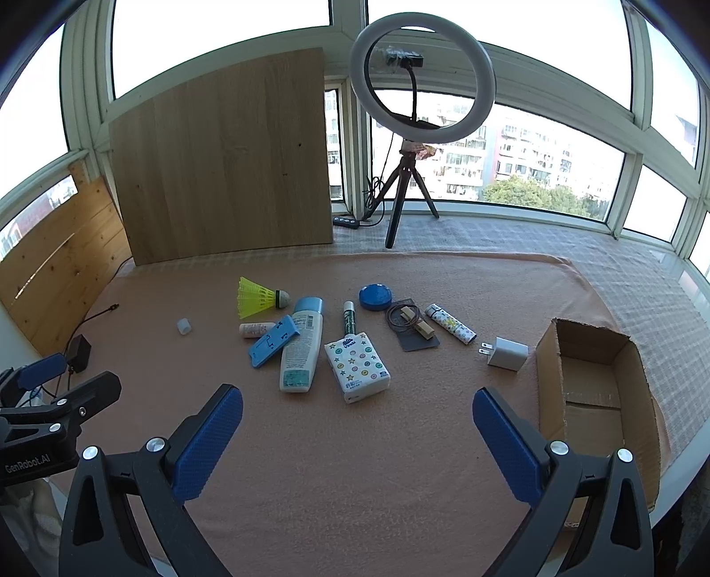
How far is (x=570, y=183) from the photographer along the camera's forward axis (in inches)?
22.70

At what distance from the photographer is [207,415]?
7.9 centimetres

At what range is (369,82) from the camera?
0.377 metres

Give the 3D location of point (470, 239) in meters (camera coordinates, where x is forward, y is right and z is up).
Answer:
(0.556, 0.252, 0.152)

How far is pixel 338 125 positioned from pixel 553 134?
58.3 cm

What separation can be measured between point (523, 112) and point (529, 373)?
637 millimetres

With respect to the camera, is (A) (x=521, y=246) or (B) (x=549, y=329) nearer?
(B) (x=549, y=329)

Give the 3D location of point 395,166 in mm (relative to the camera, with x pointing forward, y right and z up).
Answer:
(554, 89, 320)

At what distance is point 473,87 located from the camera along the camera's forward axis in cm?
40.4

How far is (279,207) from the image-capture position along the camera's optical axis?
1.664 ft

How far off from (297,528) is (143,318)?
1.516 feet

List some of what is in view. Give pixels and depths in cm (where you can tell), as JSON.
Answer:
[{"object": "cardboard box", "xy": [595, 377]}, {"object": "pink cloth", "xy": [399, 444], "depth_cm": 26.3}]

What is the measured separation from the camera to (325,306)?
418 mm

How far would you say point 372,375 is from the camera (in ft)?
0.971

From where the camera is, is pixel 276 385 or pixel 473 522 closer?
pixel 473 522

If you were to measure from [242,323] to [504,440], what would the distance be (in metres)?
0.396

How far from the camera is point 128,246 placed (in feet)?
1.942

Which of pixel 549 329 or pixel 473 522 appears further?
pixel 549 329
